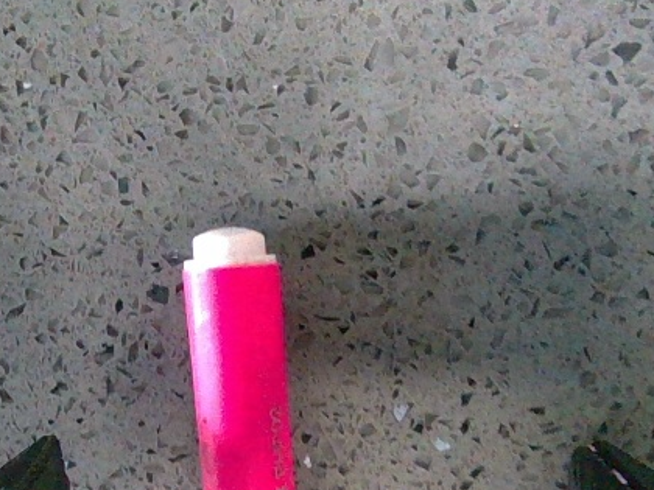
offset from gripper axis to the barrel at [243, 481] (cm; use signs: + is right and up): [-1.0, 0.0]
